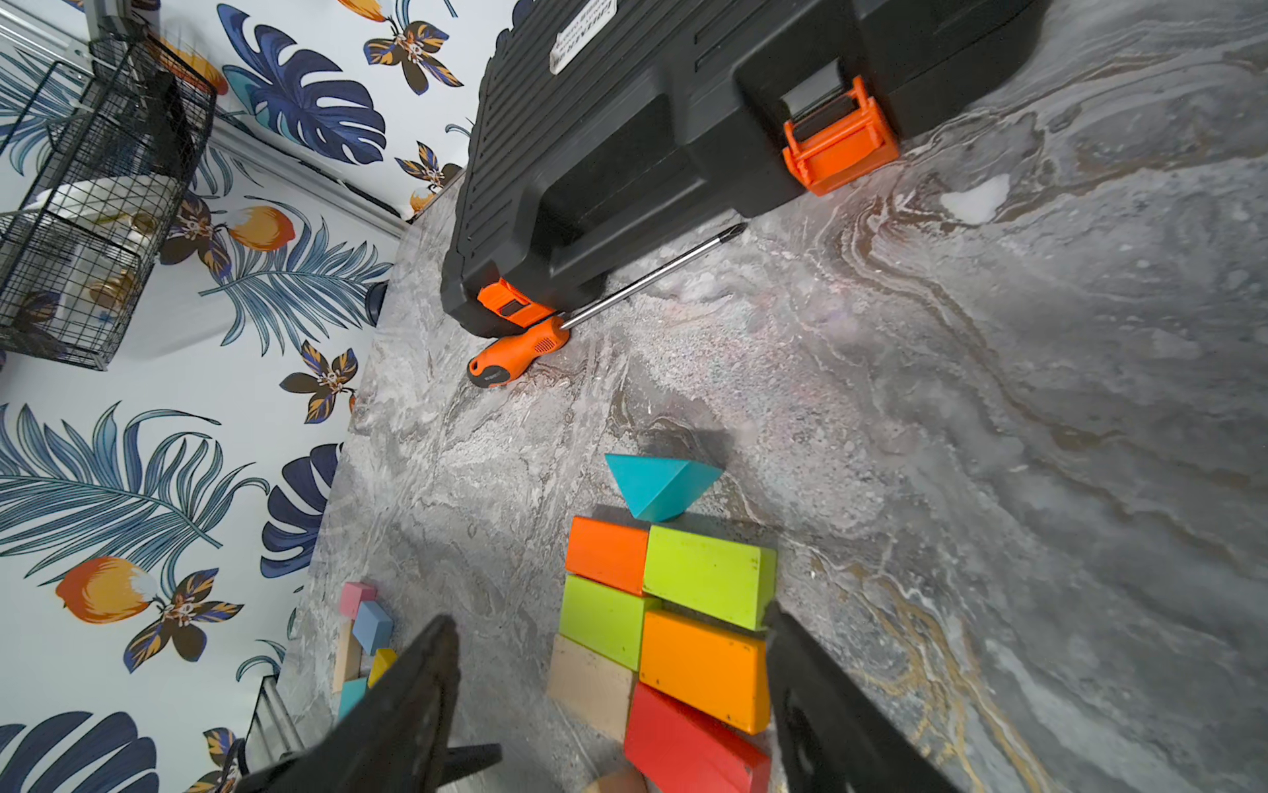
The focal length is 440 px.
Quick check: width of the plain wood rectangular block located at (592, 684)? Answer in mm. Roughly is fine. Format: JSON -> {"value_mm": 33}
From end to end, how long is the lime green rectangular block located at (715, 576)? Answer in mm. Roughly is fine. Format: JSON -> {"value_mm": 61}
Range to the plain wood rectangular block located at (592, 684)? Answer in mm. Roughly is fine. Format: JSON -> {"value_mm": 225}
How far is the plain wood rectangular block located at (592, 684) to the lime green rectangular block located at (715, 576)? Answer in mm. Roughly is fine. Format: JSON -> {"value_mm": 90}
